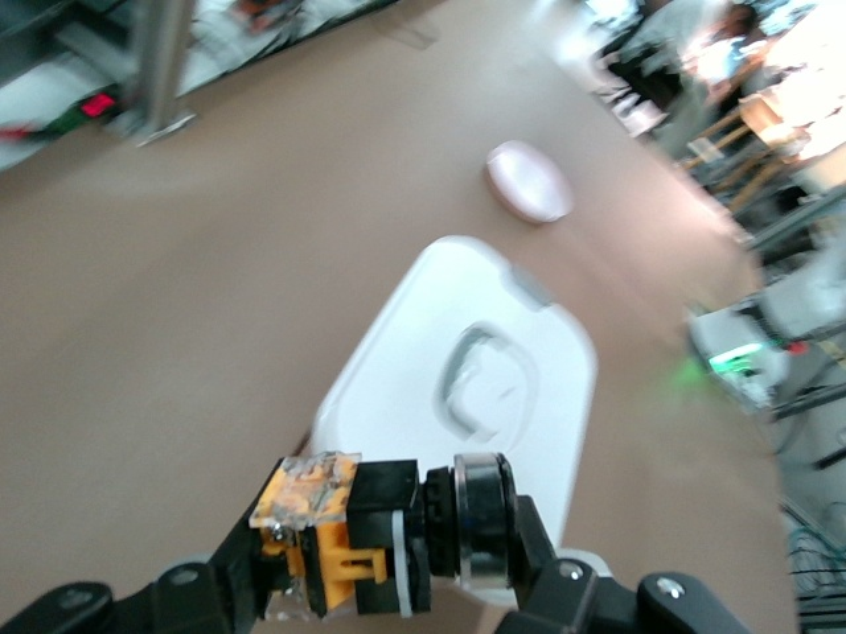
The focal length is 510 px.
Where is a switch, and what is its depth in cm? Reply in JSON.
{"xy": [385, 534], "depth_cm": 12.0}
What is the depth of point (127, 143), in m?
0.59
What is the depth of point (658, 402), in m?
0.91
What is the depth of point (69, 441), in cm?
41.9
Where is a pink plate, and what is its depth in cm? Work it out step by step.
Position in the image: (529, 182)
Edges: (500, 144), (555, 221)
Apparent size = √((555 − 500)² + (221 − 144)²) = 95 px
Actual size ≈ 19.1 cm
Distance from the camera = focal length × actual size / apparent size = 510 × 19.1 / 95 = 102.5 cm
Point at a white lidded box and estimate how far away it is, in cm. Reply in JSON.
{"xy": [463, 396], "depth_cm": 45.7}
